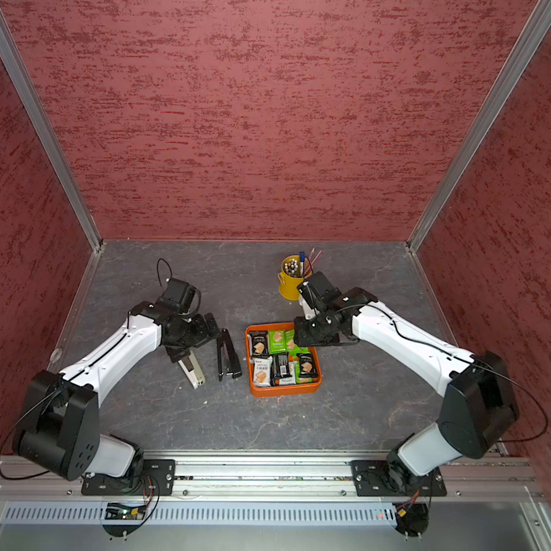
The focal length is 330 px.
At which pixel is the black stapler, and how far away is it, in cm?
(228, 365), 90.8 cm
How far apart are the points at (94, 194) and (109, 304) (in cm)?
37.3
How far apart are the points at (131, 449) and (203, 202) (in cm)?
76.7
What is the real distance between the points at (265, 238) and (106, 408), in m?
0.777
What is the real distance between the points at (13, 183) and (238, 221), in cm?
67.0
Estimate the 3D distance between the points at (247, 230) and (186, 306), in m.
0.581
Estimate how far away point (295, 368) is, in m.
0.909
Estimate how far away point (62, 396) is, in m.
0.467
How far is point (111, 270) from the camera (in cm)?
116.4
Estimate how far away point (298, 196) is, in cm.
112.2
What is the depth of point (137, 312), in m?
0.613
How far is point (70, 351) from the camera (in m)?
0.968
